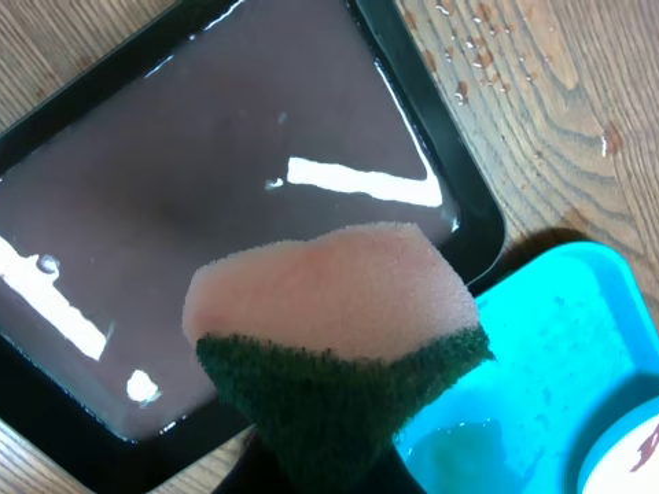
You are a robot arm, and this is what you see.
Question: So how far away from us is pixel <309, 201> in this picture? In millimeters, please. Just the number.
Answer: 252

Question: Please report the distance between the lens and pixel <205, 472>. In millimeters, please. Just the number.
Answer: 301

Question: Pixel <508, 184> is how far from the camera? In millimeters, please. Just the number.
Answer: 275

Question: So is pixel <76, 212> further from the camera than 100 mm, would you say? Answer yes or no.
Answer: yes

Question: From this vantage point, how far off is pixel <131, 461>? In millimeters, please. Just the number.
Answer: 269

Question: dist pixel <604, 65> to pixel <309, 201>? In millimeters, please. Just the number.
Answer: 190

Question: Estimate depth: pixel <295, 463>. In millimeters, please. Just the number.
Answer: 61

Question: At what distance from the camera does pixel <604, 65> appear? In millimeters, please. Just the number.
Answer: 262

